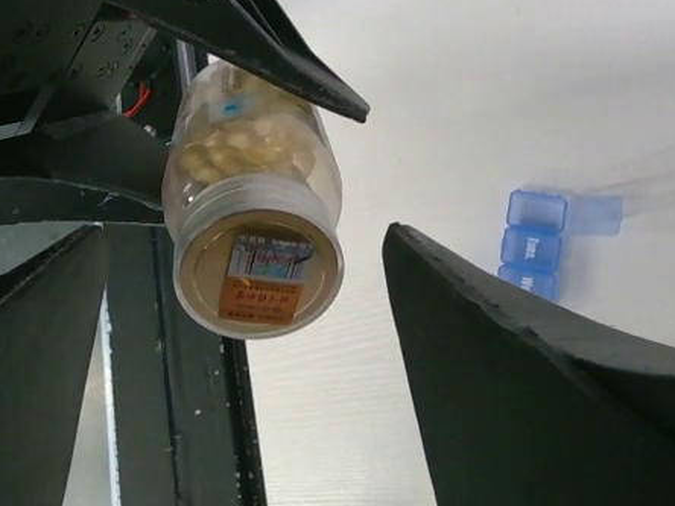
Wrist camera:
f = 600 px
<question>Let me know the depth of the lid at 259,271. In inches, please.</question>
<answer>5.7 inches.</answer>
